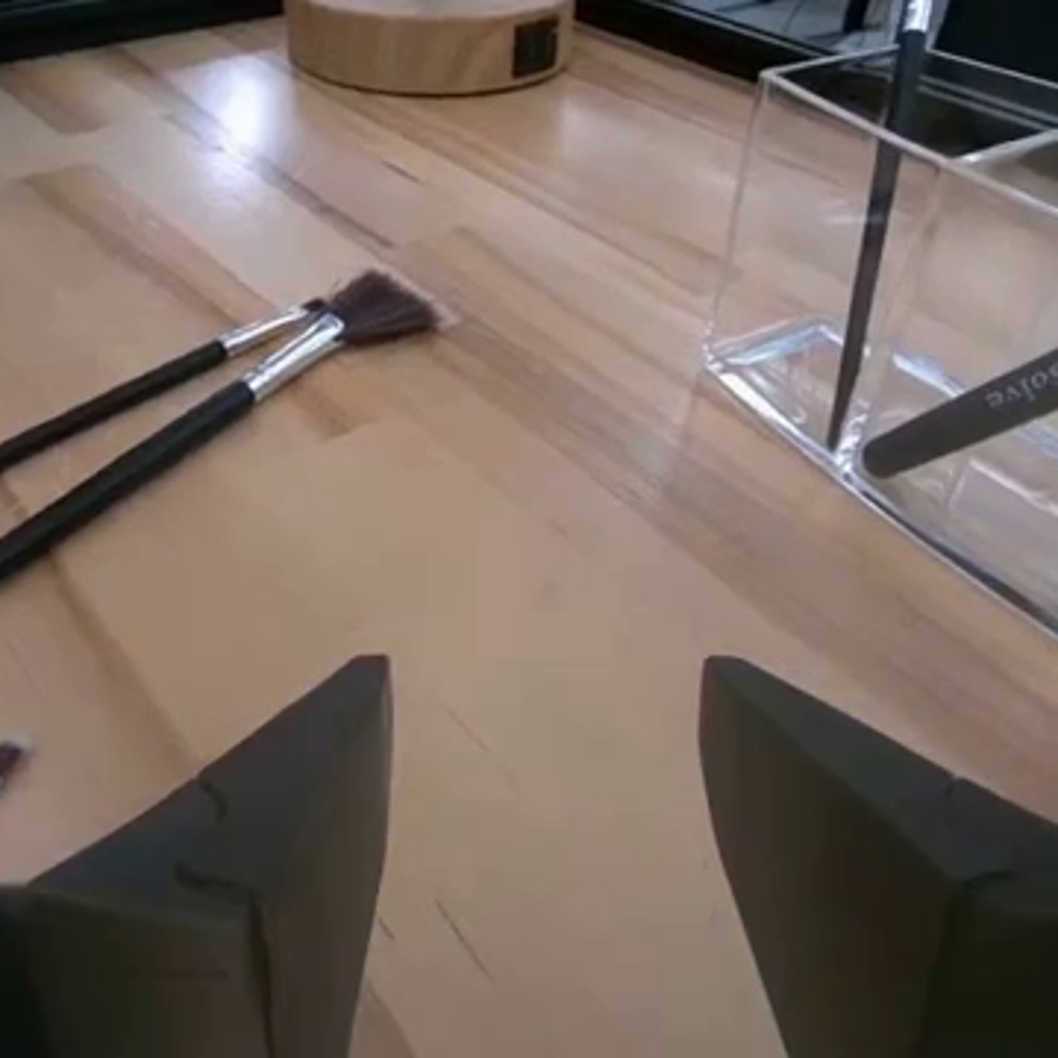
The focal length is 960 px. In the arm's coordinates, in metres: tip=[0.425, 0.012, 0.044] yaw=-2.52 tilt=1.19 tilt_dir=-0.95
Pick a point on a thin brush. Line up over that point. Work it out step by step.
Thin brush: at (868, 277)
Going straight down, the gripper lands at: (529, 933)
Gap right in the image ≈ 0.079 m
Gap up in the image ≈ 0.127 m
Image right, in the arm's axes = (cos(yaw), sin(yaw)) = (cos(-2.52), sin(-2.52)) = (-0.813, -0.582)
Image up, in the arm's axes = (-sin(yaw), cos(yaw)) = (0.582, -0.813)
Move = gap right × image right + gap up × image up = 0.079 × (-0.813, -0.582) + 0.127 × (0.582, -0.813) = (0.010, -0.149) m
Target = tip + move = (0.425, 0.012) + (0.010, -0.149) = (0.435, -0.137) m
Length of the move = √(0.010² + (-0.149)²) = 0.149 m
Already lined up (within 0.02 m)? 0.149 ≥ 0.02, so no
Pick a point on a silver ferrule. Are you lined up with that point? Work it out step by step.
Silver ferrule: at (318, 339)
Going straight down, the gripper lands at: (529, 933)
Gap right in the image ≈ -0.052 m
Gap up in the image ≈ 0.165 m
Image right, in the arm's axes = (cos(yaw), sin(yaw)) = (cos(-2.52), sin(-2.52)) = (-0.813, -0.582)
Image up, in the arm's axes = (-sin(yaw), cos(yaw)) = (0.582, -0.813)
Move = gap right × image right + gap up × image up = -0.052 × (-0.813, -0.582) + 0.165 × (0.582, -0.813) = (0.138, -0.104) m
Target = tip + move = (0.425, 0.012) + (0.138, -0.104) = (0.563, -0.092) m
Length of the move = √(0.138² + (-0.104)²) = 0.173 m
Lined up (within 0.02 m)? 0.173 ≥ 0.02, so no
